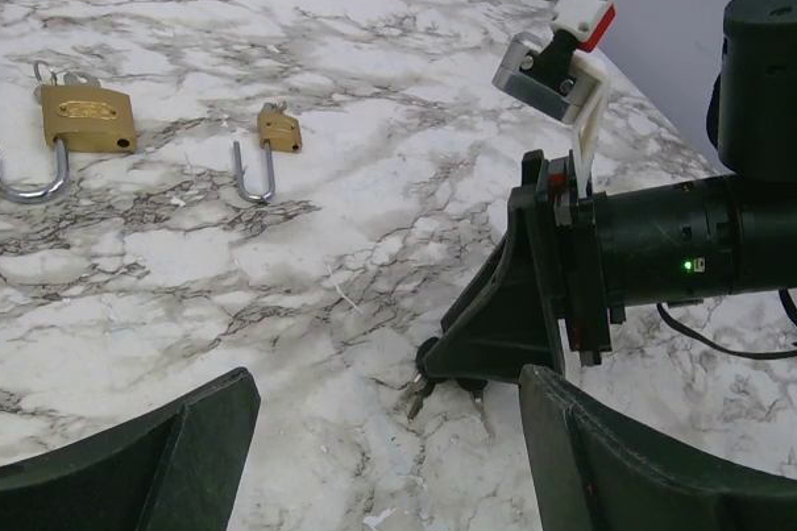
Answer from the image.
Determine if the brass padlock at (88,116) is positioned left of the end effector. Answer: yes
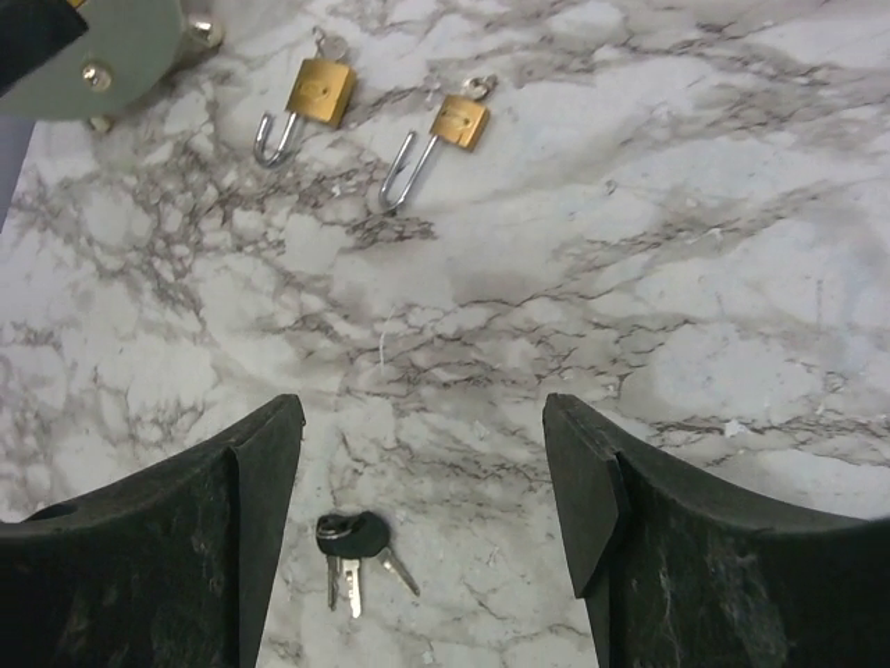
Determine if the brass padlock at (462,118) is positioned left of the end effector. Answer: no
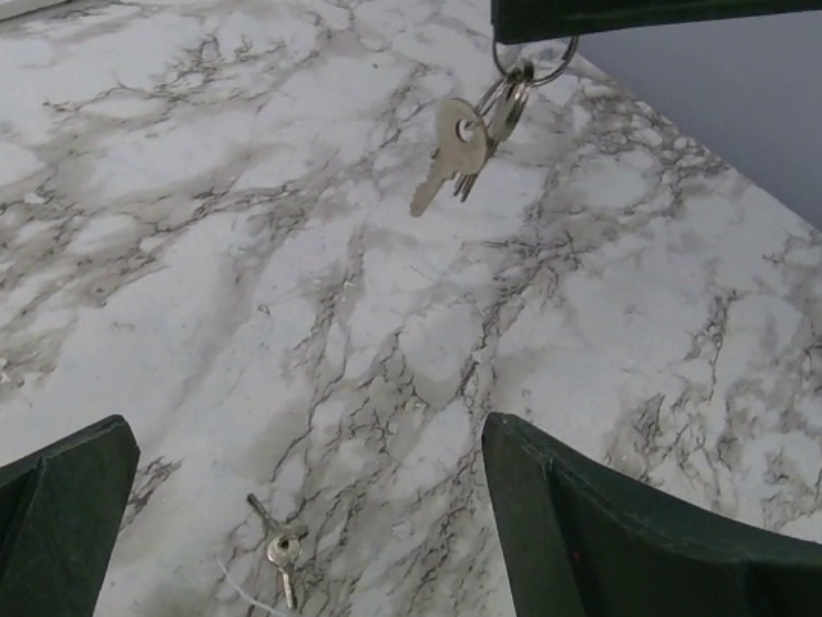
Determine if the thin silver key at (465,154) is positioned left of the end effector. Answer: no
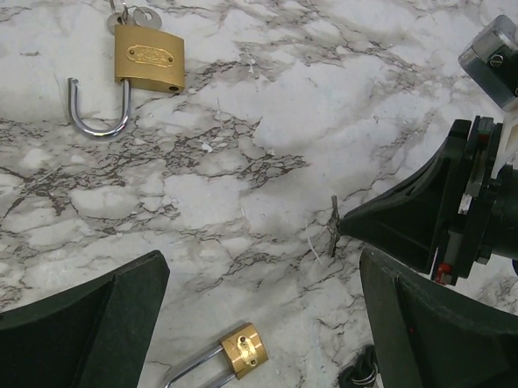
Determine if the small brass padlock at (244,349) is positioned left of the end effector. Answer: yes
